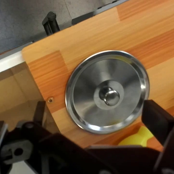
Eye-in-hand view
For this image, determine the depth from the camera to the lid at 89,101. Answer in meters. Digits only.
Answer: 0.200
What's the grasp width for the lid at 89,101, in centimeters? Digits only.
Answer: 10.1
